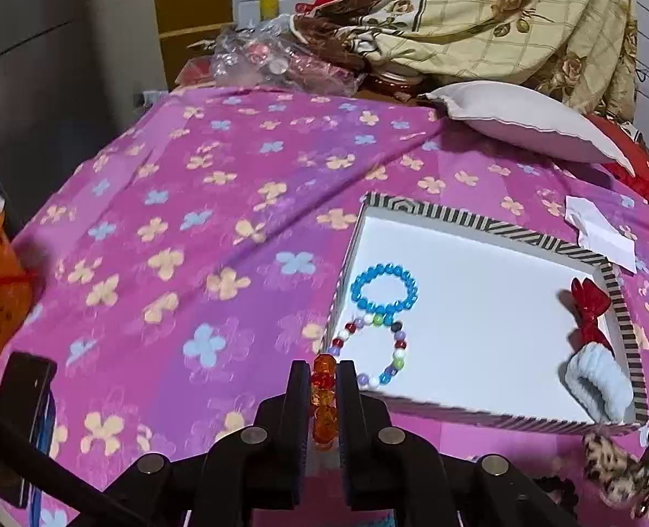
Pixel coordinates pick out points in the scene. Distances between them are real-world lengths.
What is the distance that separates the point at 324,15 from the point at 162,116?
60.3 centimetres

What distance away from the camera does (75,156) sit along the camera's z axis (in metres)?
1.042

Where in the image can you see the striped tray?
(621, 312)

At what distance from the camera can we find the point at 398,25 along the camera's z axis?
2.536 ft

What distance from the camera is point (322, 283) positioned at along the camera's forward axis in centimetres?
32.9

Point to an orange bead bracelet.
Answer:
(323,401)

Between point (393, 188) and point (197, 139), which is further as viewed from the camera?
point (197, 139)

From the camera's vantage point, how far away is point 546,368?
0.261 metres

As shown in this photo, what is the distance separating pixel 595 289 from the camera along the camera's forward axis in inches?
11.85

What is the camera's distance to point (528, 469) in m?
0.199

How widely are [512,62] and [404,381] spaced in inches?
34.37

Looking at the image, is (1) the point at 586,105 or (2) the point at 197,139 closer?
(2) the point at 197,139

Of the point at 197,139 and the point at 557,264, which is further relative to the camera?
the point at 197,139

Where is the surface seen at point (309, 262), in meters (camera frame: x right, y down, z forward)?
(-0.015, -0.001, 0.345)

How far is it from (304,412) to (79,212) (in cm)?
50.6

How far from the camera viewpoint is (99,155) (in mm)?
521

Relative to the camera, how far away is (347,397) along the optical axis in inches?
3.87

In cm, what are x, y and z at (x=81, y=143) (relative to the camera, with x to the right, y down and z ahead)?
(-100.0, -51.6, 105.4)

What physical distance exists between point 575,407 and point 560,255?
195 mm
